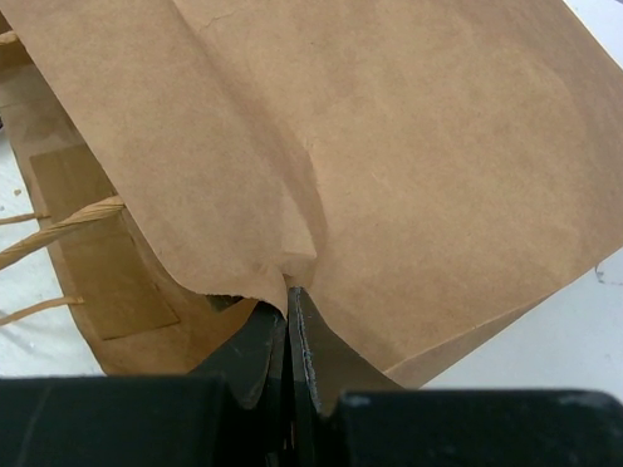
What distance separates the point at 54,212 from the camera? That's 0.306 meters.
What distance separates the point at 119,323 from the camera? That's 0.291 meters.
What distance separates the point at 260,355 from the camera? That's 0.095 meters.
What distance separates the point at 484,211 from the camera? That's 0.189 meters.
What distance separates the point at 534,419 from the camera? That's 0.034 meters.
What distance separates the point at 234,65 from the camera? That's 0.173 meters.
